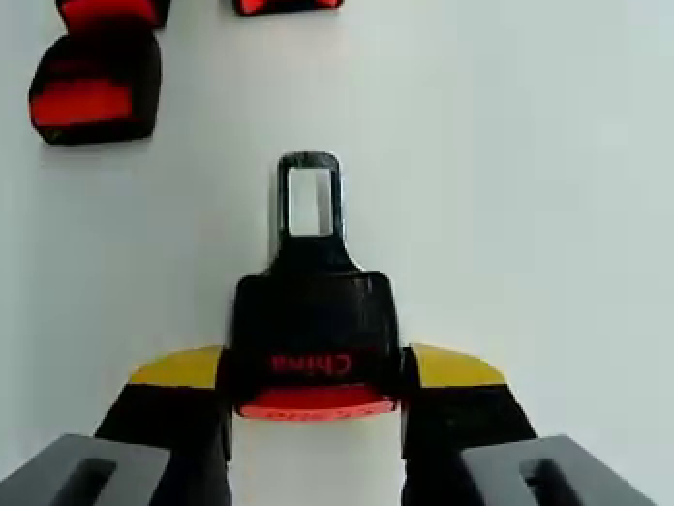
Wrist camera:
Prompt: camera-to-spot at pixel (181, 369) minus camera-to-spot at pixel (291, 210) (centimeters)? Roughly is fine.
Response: -4 centimeters.

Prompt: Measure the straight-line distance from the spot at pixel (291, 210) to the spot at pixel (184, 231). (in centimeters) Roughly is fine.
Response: 4 centimeters.

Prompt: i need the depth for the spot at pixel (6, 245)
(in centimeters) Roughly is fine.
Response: 13 centimeters.

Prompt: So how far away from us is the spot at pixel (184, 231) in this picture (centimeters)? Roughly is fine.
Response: 14 centimeters.

